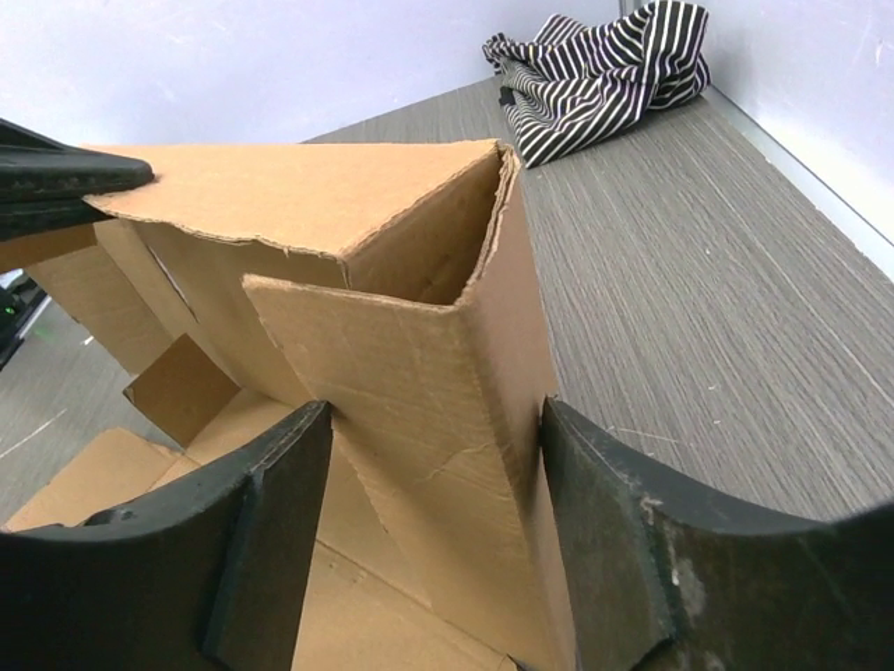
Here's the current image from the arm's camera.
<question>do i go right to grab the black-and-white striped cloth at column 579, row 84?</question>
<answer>Yes.</answer>
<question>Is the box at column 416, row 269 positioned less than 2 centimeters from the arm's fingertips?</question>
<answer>No.</answer>
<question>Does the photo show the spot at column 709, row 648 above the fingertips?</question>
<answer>No.</answer>
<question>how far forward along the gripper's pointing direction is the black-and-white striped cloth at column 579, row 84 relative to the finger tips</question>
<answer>About 41.5 centimeters.</answer>
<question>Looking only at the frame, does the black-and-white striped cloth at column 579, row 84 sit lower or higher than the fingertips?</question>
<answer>Higher.</answer>
